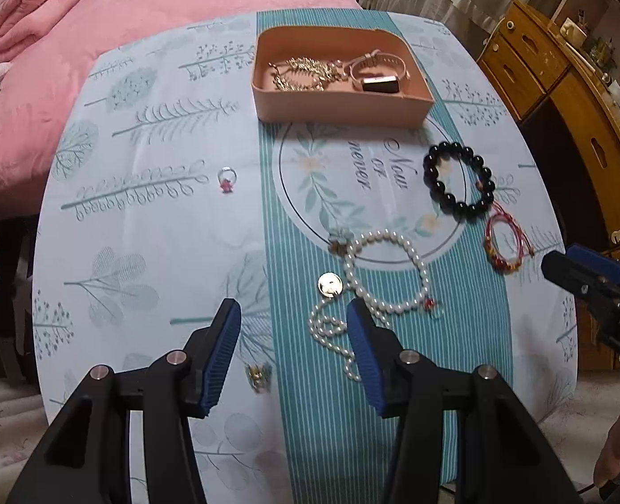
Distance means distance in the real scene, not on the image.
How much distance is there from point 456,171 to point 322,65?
201mm

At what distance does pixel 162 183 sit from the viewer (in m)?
0.23

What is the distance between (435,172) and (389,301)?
5.20 inches

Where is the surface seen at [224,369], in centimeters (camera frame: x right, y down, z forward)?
(-2.9, 4.1, 8.6)

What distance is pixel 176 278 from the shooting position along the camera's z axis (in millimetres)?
212

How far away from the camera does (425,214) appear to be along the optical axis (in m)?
0.24

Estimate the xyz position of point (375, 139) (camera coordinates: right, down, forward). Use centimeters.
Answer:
(6.9, -11.4, 25.7)

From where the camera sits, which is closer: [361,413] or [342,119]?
[361,413]

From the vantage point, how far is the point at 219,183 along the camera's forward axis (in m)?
0.23

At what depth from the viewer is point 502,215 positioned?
9.77 inches

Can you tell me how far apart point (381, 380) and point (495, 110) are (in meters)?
0.41

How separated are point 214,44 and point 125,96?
14.5cm

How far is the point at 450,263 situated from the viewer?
0.23 metres

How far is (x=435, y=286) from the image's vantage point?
225 millimetres

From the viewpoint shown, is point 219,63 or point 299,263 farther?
point 219,63

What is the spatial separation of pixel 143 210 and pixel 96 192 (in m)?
0.08

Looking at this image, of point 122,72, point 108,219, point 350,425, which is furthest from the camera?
point 122,72

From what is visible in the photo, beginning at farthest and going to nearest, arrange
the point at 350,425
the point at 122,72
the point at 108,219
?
the point at 122,72 → the point at 108,219 → the point at 350,425

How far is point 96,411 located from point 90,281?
0.22 m

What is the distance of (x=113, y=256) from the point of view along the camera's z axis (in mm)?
211

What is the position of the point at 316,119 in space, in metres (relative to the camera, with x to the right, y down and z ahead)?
(0.007, -0.132, 0.252)

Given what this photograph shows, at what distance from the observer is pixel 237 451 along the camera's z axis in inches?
7.07
